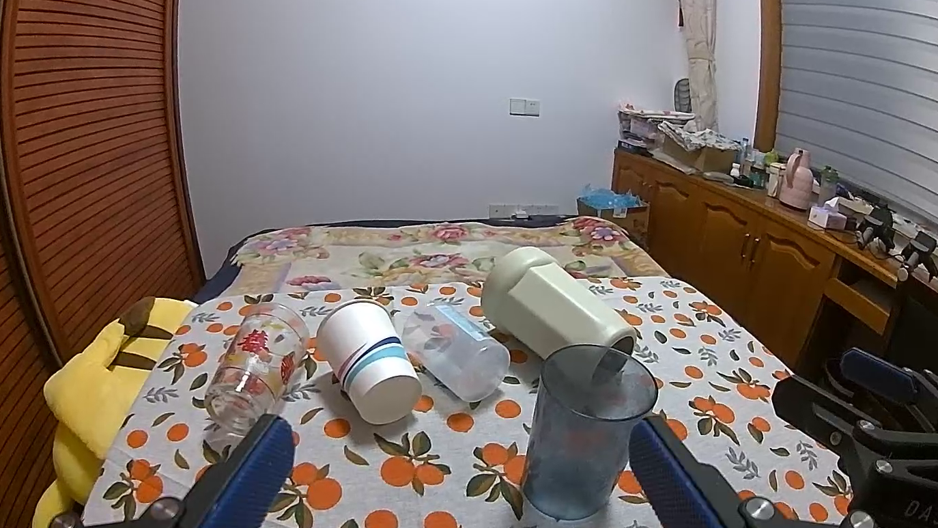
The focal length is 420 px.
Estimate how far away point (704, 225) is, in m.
1.632
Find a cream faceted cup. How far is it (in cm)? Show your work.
Position in the image: (555, 311)
Opposite edges: (528, 347), (581, 283)
Size in the image = sqrt((581 - 528)^2 + (347 - 283)^2) = 83 px
Real size ≈ 7.5 cm
Distance = focal length * real size / size in the image = 420 * 7.5 / 83 = 38.0 cm
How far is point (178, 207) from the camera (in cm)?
106.5
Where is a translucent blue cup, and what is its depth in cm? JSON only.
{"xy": [586, 431], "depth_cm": 19.8}
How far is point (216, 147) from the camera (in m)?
1.893
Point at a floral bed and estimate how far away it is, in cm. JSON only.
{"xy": [439, 249], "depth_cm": 134.9}
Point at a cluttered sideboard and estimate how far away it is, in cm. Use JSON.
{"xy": [774, 249], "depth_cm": 124.6}
